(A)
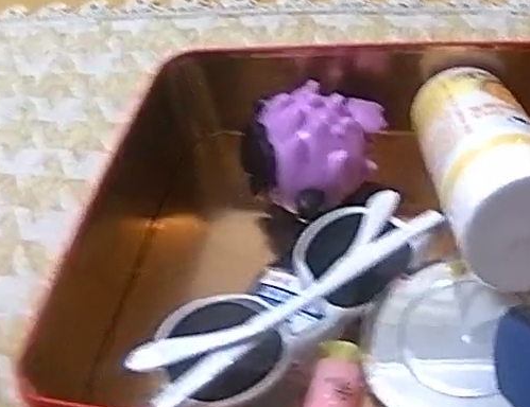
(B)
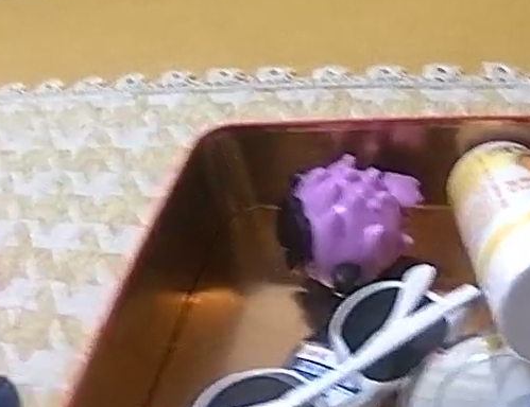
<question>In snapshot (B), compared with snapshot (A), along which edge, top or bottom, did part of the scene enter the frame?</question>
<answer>top</answer>
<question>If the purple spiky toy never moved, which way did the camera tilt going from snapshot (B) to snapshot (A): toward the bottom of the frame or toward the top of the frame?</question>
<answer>toward the bottom of the frame</answer>
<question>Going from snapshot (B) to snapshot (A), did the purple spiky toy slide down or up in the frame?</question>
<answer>up</answer>
